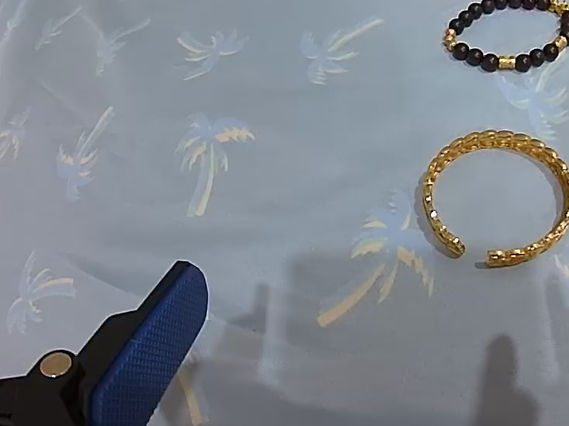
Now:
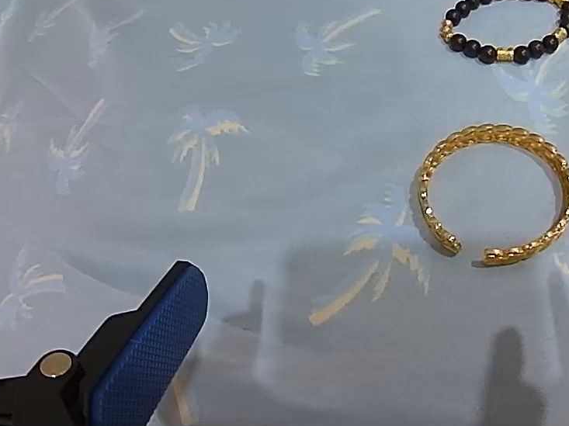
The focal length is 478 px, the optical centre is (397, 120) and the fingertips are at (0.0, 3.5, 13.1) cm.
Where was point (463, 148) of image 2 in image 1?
[466, 154]
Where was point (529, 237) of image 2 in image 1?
[531, 238]
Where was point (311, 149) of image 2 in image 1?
[317, 156]
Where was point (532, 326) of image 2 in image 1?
[531, 326]
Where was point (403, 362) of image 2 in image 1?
[406, 365]
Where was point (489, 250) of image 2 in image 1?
[492, 251]
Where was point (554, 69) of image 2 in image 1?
[554, 76]
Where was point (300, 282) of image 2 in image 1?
[305, 284]
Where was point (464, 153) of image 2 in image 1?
[467, 158]
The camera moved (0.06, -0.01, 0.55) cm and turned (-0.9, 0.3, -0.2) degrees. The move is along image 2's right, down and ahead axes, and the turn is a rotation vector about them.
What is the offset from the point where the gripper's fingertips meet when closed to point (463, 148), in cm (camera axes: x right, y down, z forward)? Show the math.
In image 1: (466, 154)
Lens distortion: small
Without the rotation = (466, 154) rotated by (0.9, -0.3, 0.2) degrees = (463, 147)
Parallax in y = 147 - 148 = -1 px, too small to triangulate
Depth ~ 19.5 cm
Right of the camera = (x - centre x) * depth / focal length = (463 - 397) * 19.5 / 478 = 2.7 cm
Down from the camera = (y - centre y) * depth / focal length = (148 - 120) * 19.5 / 478 = 1.1 cm
Offset = (right, down, depth) - fingertips = (2.7, 1.1, 19.5) - (0.0, 3.5, 13.1) = (2.7, -2.4, 6.4) cm
Between the fingers? no
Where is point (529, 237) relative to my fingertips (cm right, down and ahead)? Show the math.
In image 1: (531, 238)
Lens distortion: small
Without the rotation = (531, 238) rotated by (0.9, -0.3, 0.2) degrees = (527, 230)
Parallax in y = 230 - 237 = -7 px, too small to triangulate
Depth ~ 16.7 cm
Right of the camera ~ 4.8 cm
Down from the camera ~ 4.3 cm
Offset = (right, down, depth) - fingertips = (4.8, 4.3, 16.7) - (0.0, 3.5, 13.1) = (4.8, 0.8, 3.6) cm
Between the fingers? no
